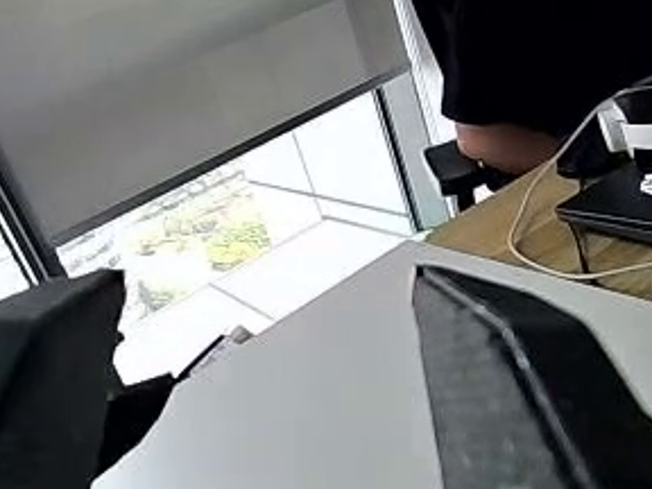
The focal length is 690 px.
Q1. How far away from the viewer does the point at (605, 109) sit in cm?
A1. 78.4 cm.

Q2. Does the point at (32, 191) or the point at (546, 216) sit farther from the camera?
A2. The point at (32, 191).

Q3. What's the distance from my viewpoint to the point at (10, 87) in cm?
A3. 144.4 cm.

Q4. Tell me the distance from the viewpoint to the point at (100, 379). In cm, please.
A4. 9.2 cm.

